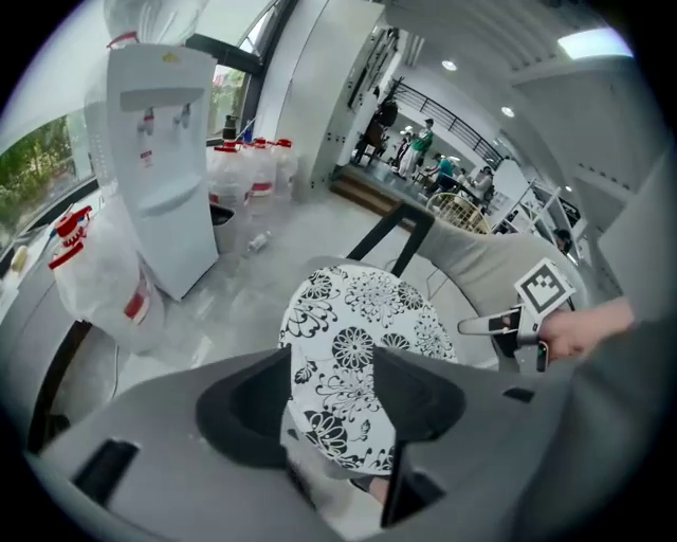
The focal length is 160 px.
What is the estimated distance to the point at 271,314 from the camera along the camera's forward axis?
26.36 inches

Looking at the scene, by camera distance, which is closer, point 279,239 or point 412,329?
point 412,329

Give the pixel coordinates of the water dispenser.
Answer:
[159,180]

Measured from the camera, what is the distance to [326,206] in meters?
1.525

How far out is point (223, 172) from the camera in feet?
2.067

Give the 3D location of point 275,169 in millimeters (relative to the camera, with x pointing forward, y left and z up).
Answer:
(967, 418, 702)

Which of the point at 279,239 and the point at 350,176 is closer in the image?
the point at 279,239

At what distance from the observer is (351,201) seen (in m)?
1.876

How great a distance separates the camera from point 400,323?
1.000 feet

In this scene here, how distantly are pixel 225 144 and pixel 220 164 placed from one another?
4.27 inches

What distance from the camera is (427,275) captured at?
4.631 ft

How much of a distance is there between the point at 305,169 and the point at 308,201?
316mm

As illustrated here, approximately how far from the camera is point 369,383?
0.664ft

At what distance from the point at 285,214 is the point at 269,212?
12.4 cm

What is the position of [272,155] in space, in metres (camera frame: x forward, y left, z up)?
(0.892, 0.423, 0.773)

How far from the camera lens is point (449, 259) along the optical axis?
0.385m

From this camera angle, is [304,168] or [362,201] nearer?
[304,168]

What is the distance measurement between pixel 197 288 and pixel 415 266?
1617mm
